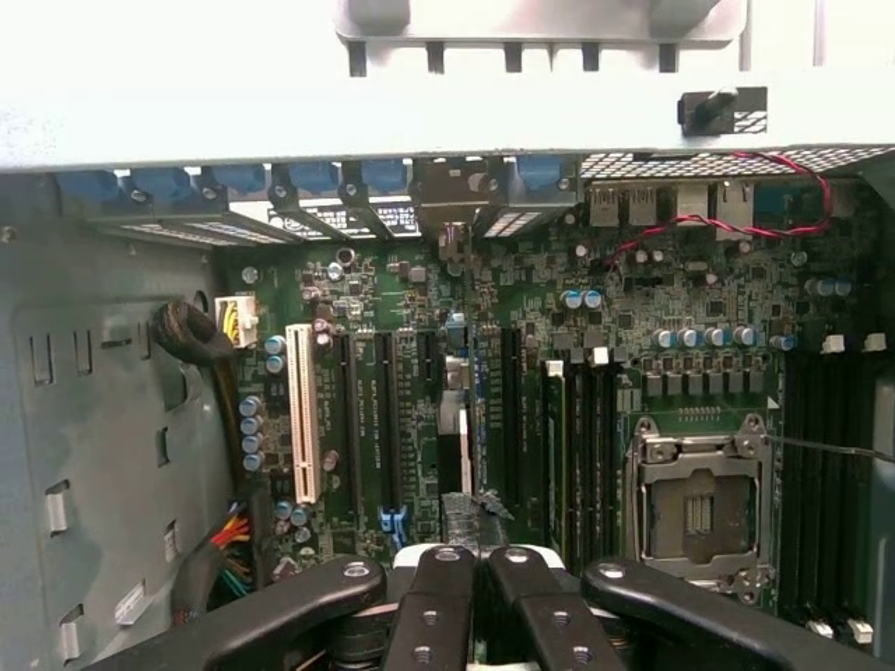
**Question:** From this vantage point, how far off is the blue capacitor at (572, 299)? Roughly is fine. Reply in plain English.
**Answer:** Close to 26 centimeters.

